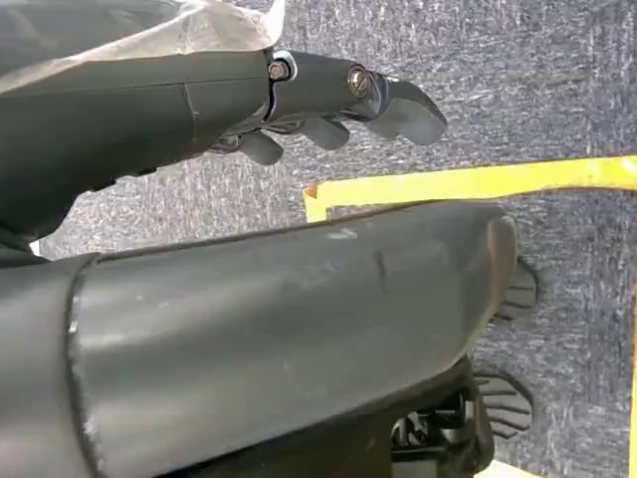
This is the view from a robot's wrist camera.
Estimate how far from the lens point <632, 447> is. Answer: Around 52.5 cm
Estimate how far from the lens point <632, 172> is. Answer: Around 49.8 cm
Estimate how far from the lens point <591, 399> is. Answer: Around 54.5 cm
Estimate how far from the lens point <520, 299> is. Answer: Around 57.7 cm
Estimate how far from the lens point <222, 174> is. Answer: Around 88.3 cm
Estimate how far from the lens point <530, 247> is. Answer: Around 56.9 cm
